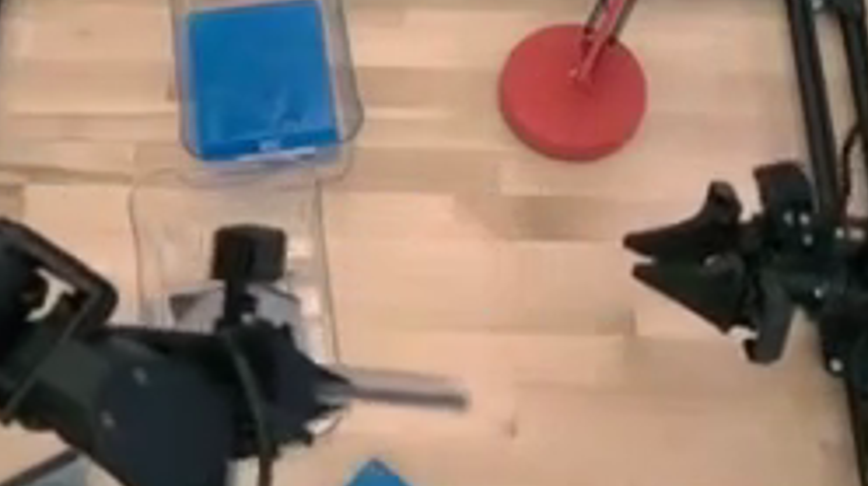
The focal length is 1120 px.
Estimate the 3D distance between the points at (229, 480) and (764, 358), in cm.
38.4
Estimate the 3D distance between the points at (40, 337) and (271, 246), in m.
0.14
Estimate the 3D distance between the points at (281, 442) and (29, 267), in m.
0.15
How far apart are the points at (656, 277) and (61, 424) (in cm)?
47.1
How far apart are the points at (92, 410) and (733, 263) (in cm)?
49.3
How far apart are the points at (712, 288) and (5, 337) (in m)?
0.51
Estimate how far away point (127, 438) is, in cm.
48.8
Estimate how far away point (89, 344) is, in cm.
53.1
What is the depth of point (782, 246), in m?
0.81
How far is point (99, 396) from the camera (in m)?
0.48
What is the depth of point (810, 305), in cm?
83.1
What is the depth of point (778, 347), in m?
0.77
